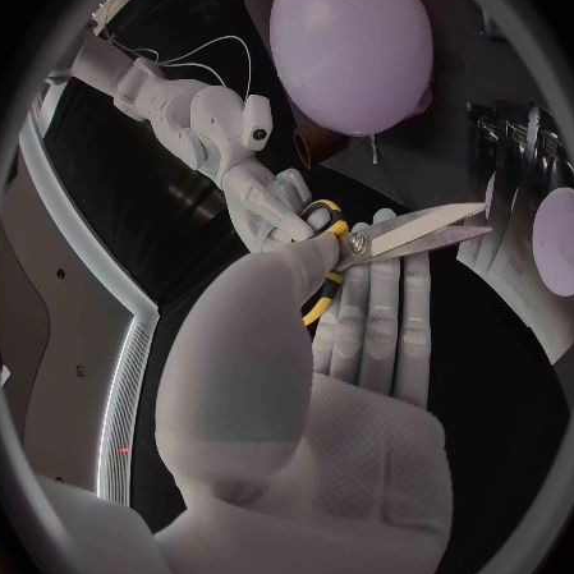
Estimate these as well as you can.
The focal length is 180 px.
- estimated depth of the spot at (146, 193): 952mm
- estimated depth of the spot at (142, 331): 1134mm
- estimated depth of the spot at (307, 160): 379mm
- estimated depth of the spot at (193, 201): 1099mm
- estimated depth of the spot at (428, 184): 184mm
- estimated depth of the spot at (210, 215): 1187mm
- line length the spot at (307, 160) to the spot at (142, 331): 1547mm
- the spot at (330, 133) distance from lens: 314mm
